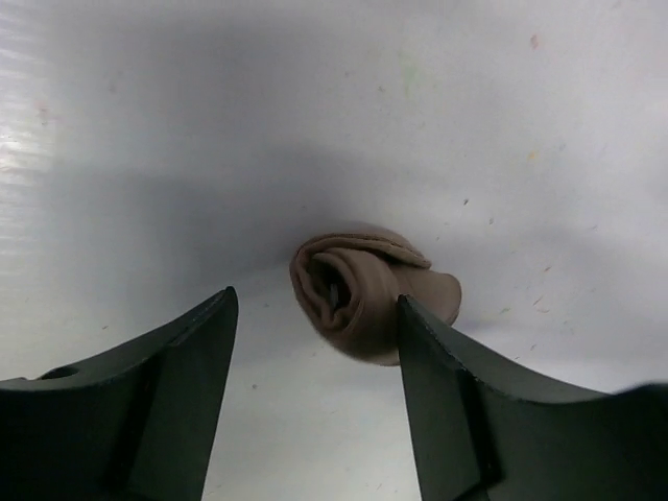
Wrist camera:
pixel [406, 306] range from camera (inches):
5.3
the tan-brown sock located at [360, 287] distance to camera (inches):
6.2
farther object (pixel [283, 442] | pixel [95, 213]):
pixel [283, 442]
front-most of pixel [571, 326], pixel [377, 314]:
pixel [377, 314]
pixel [452, 171] depth from viewpoint (inches):
7.6
pixel [452, 171] / the tan-brown sock located at [360, 287] distance (inches):
3.0
